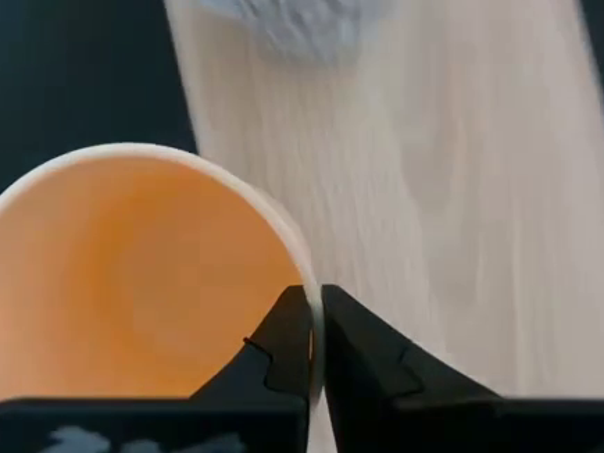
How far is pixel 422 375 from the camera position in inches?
2.52

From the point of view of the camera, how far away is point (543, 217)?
0.739 feet

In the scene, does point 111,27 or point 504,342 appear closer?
point 504,342

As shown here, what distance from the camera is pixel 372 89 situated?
220mm

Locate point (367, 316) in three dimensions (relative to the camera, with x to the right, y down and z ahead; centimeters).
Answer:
(1.2, 1.7, 8.7)

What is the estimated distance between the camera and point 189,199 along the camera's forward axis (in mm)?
138

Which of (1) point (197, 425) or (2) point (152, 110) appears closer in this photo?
(1) point (197, 425)

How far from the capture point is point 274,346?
72 mm

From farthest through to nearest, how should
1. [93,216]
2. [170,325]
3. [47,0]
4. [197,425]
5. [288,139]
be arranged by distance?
[47,0] > [288,139] > [170,325] > [93,216] > [197,425]

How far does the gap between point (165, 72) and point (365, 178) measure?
0.13 meters

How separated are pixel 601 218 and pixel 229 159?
0.18 metres

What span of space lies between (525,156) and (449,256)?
62mm

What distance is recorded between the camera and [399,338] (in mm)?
78

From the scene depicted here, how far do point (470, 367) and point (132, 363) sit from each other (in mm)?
159

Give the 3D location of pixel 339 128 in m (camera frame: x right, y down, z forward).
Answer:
(0.018, -0.047, 0.218)

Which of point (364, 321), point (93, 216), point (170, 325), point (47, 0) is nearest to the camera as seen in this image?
point (364, 321)

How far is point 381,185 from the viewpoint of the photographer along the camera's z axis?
0.22 meters

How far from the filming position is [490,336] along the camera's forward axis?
0.22 metres

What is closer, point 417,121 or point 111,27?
point 417,121

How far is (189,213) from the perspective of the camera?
0.14 m

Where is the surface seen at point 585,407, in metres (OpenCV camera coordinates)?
(0.022, 0.014, 0.036)

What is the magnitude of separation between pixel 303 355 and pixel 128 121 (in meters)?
0.23

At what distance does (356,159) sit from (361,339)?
0.499 feet
